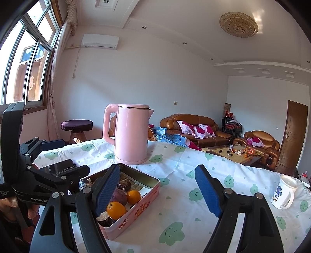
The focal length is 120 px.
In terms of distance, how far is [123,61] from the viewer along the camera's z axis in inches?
85.74

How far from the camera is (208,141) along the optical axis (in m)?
2.534

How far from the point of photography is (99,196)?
7.2cm

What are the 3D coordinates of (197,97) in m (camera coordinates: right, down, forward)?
(1.244, -1.121, 3.355)

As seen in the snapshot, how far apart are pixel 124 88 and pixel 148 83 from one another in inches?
22.74

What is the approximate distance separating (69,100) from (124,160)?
2306mm

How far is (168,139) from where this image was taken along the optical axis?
5.129ft

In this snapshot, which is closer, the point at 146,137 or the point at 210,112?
the point at 146,137

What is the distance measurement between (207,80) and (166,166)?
384.5cm

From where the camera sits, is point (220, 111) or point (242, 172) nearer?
point (242, 172)

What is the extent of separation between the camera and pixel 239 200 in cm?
6.6

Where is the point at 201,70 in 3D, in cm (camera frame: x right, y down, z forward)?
(139.6, -199.7, 319.6)

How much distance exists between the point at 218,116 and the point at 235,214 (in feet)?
15.161

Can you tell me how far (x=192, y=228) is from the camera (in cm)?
19.0

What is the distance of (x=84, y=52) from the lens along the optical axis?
5.633 ft

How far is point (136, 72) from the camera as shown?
239.2 cm
